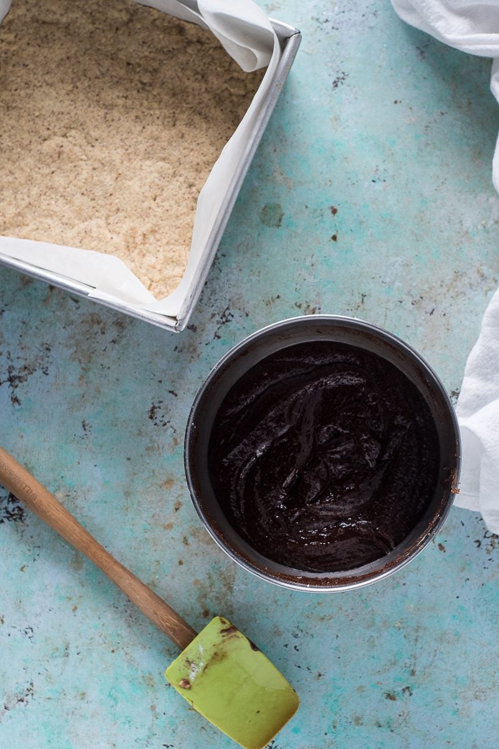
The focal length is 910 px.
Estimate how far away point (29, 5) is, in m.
0.591
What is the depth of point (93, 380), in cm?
61.7
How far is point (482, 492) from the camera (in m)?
0.578
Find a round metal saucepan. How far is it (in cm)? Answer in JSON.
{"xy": [263, 351], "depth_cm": 57.8}
